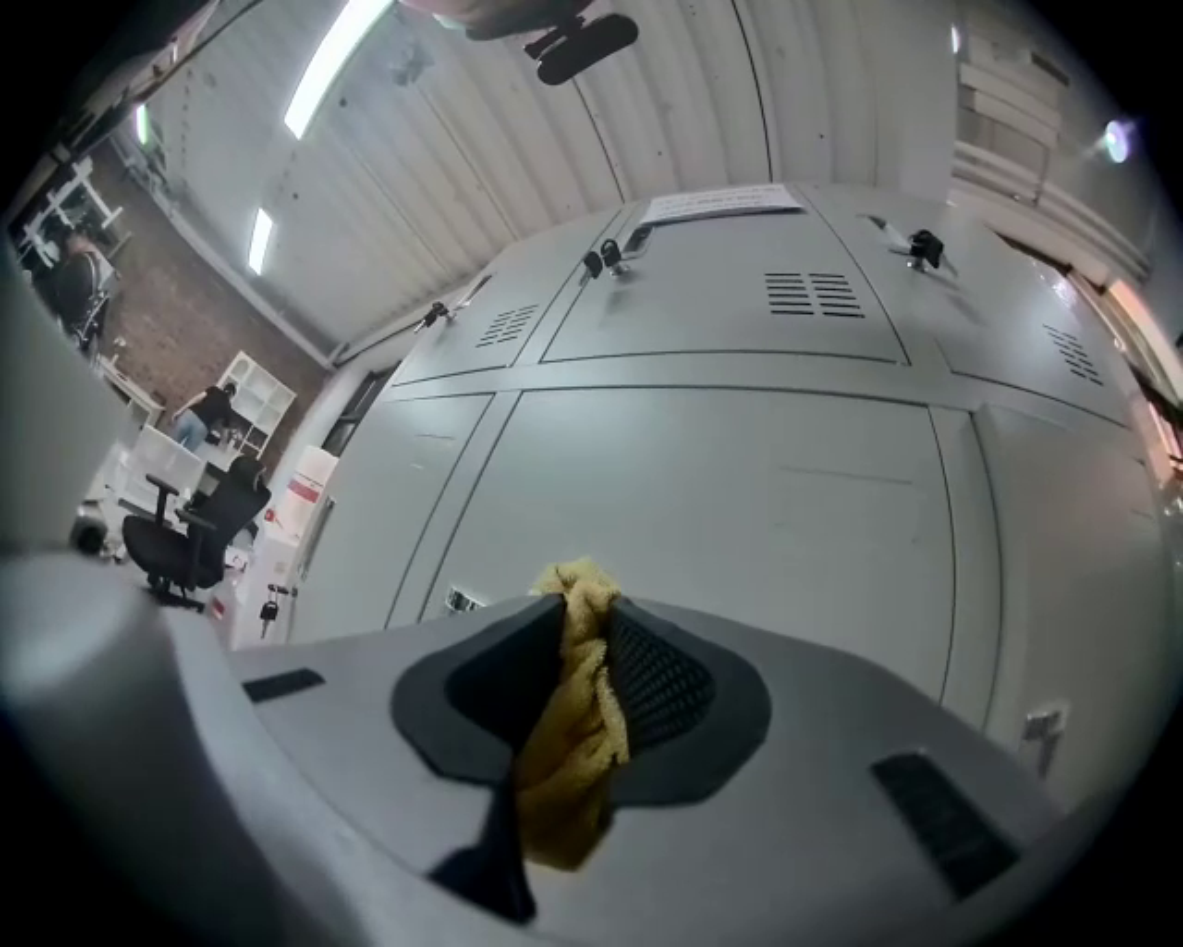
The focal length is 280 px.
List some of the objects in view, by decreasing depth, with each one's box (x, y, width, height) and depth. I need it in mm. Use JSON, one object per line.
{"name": "grey metal locker", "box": [394, 209, 225, 176], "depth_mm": 300}
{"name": "grey metal locker", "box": [290, 396, 202, 246], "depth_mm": 232}
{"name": "grey metal locker", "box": [545, 209, 361, 154], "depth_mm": 167}
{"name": "grey metal locker", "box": [427, 388, 527, 309], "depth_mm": 97}

